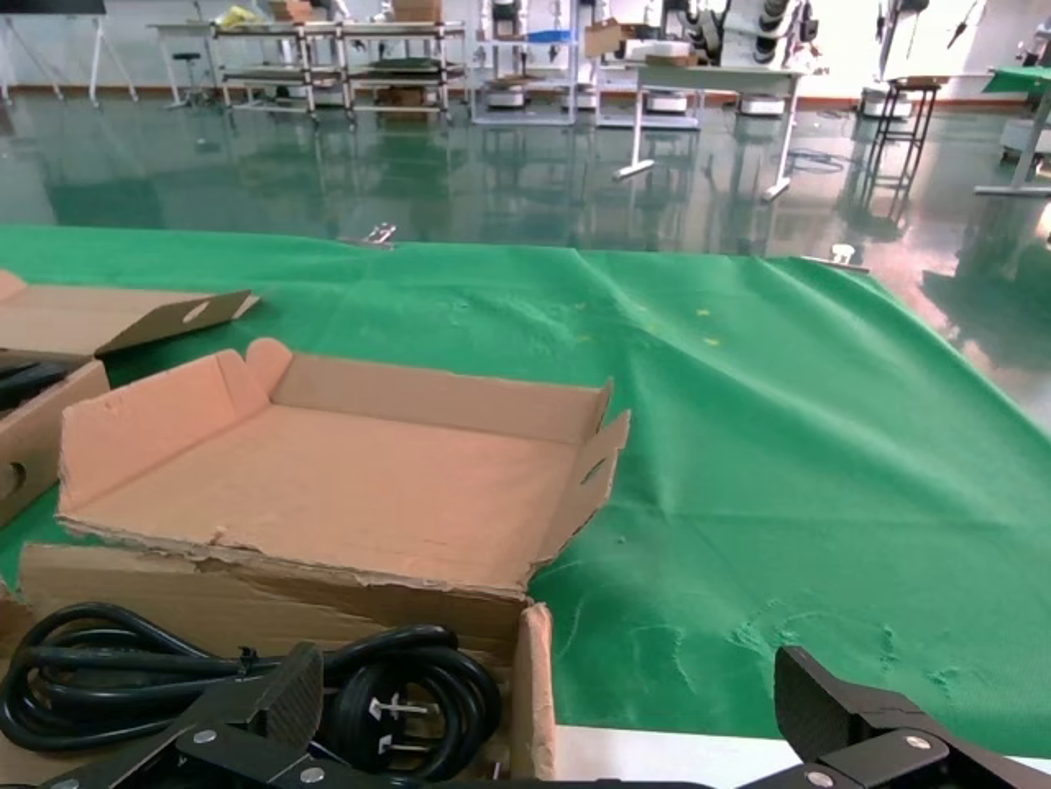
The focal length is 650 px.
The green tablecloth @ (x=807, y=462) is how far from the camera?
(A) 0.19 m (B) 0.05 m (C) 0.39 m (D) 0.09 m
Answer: C
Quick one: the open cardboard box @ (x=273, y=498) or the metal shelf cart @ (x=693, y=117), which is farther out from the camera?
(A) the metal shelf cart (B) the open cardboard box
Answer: A
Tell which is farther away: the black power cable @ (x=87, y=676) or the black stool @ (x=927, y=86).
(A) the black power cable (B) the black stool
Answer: B
